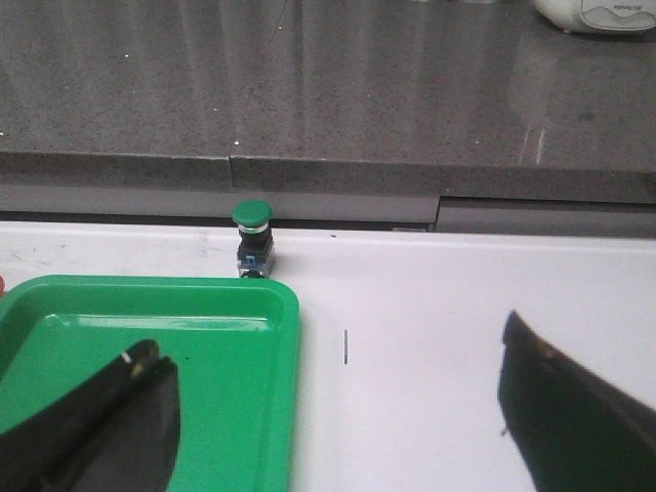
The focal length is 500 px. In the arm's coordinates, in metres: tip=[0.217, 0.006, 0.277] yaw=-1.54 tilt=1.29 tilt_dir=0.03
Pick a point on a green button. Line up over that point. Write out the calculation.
Green button: pixel (251, 212)
Spot straight below the gripper: below the image
Offset right in the image: about -0.076 m
Offset up in the image: about 0.323 m
Image right, in the arm's axes = (cos(yaw), sin(yaw)) = (cos(-1.54), sin(-1.54)) = (0.031, -1.000)
Image up, in the arm's axes = (-sin(yaw), cos(yaw)) = (1.000, 0.031)
Move = offset right * image right + offset up * image up = -0.076 * (0.031, -1.000) + 0.323 * (1.000, 0.031) = (0.321, 0.086) m
New position = tip + move = (0.217, 0.006) + (0.321, 0.086) = (0.538, 0.092) m
Length of the move = sqrt(0.321^2 + 0.086^2) = 0.332 m
Lined up already (within 0.02 m)? 0.332 >= 0.02, so no
